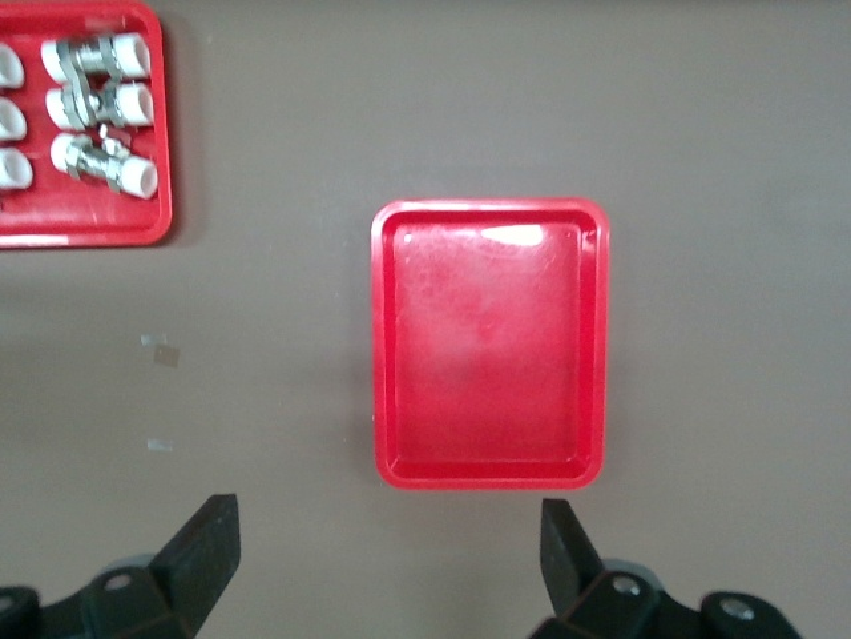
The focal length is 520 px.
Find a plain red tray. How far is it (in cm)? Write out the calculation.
Position in the image: (492, 286)
Edge pixels: (490, 200), (492, 488)
Size in pixels = sqrt((492 - 490)**2 + (488 - 200)**2) = 288 px
True size ~ 33.0 cm
Depth = focal length * true size / size in pixels = 520 * 33.0 / 288 = 59.6 cm
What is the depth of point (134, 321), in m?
0.620
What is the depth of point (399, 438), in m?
0.627
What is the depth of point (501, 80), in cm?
58.3
